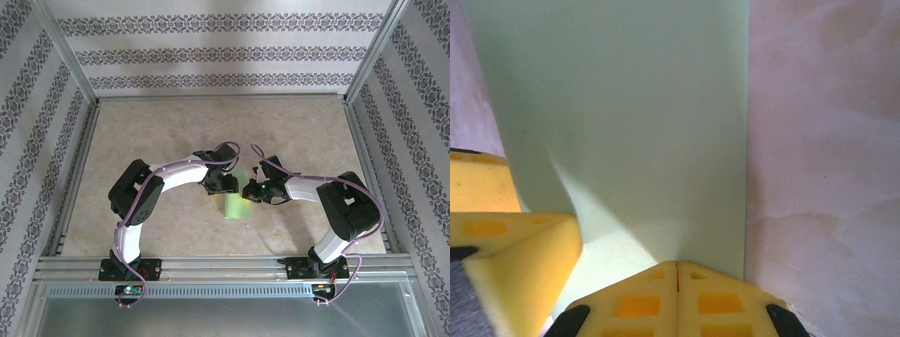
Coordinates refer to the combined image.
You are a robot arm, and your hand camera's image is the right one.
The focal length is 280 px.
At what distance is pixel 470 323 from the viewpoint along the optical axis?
0.060 m

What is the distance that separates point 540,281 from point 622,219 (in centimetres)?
3.4

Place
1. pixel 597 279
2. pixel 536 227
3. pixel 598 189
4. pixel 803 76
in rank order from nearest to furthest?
pixel 803 76, pixel 536 227, pixel 598 189, pixel 597 279

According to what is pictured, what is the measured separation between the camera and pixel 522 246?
70 mm

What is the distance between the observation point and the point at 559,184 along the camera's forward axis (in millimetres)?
121

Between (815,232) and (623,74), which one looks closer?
(815,232)

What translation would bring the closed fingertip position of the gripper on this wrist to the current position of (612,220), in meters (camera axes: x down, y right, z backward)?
(-0.016, -0.025, -0.014)

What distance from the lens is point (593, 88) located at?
0.093m

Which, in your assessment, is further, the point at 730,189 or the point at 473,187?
the point at 473,187

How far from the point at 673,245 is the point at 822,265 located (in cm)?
4.5

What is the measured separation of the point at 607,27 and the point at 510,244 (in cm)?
6.6

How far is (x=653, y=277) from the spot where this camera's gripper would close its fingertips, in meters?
0.016

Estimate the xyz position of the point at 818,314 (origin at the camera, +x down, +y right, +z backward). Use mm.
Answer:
(34, 34, -66)

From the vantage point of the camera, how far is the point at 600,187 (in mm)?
105

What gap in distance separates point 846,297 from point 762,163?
0.035 metres

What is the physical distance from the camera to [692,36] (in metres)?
0.067

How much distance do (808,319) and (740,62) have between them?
6.4 cm

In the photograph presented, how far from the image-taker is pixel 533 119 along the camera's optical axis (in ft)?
0.392

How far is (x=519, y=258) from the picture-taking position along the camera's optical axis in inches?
2.74

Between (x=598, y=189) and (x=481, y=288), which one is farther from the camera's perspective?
(x=598, y=189)

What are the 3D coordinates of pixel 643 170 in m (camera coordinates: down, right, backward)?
(0.000, -0.010, -0.090)

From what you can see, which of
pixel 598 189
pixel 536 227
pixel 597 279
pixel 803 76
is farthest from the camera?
pixel 597 279

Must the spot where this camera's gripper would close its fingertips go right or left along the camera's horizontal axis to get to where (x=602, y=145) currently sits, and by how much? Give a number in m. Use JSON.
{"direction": "left", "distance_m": 0.026}

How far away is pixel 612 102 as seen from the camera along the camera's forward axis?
89 mm

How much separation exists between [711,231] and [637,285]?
25 millimetres

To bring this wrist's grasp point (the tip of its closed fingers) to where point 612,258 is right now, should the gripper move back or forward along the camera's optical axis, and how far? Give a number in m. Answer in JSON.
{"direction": "forward", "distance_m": 0.021}

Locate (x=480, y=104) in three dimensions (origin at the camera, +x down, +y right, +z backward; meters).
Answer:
(-0.043, -0.125, -0.176)
